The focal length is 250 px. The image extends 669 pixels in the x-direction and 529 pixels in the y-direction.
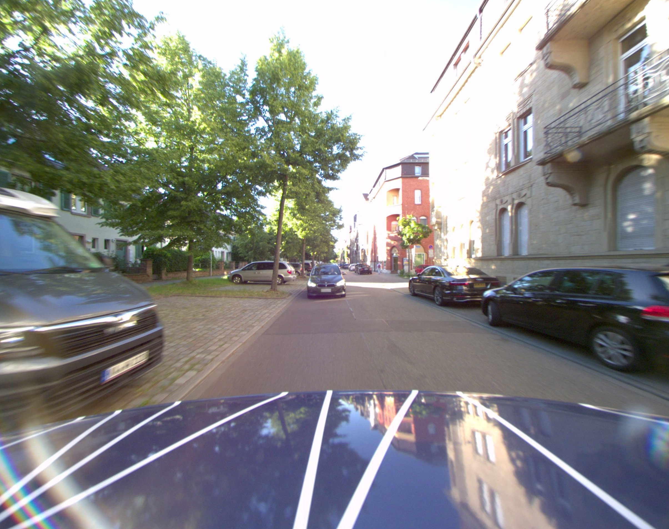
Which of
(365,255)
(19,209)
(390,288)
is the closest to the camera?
(19,209)

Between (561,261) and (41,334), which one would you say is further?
(561,261)

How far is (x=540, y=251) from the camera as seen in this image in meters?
9.13

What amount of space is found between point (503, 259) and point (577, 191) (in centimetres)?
404

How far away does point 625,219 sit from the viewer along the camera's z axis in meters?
6.70

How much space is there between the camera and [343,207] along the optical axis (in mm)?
23968

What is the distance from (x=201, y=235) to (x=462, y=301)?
12518mm

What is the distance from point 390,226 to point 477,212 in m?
22.5

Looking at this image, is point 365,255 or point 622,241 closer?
point 622,241

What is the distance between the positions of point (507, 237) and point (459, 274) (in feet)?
13.0

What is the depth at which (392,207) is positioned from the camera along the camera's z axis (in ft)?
115

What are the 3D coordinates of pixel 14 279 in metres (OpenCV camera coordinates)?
(-3.06, 0.14, 2.36)

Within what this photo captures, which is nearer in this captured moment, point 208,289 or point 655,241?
point 655,241

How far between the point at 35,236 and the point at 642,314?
25.4 ft

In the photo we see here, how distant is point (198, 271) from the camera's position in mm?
22979

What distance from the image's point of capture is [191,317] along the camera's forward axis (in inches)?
302

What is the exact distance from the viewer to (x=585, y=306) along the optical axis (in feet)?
13.2

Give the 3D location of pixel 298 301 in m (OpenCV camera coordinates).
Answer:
(-1.67, 1.71, 11.72)

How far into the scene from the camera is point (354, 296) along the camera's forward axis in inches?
508

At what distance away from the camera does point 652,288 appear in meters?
3.35

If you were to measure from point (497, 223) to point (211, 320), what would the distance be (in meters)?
12.2

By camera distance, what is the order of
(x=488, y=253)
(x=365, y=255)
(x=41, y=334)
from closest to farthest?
(x=41, y=334) < (x=488, y=253) < (x=365, y=255)

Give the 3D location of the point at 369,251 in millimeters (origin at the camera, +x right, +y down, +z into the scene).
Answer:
(7284, -2769, 53062)
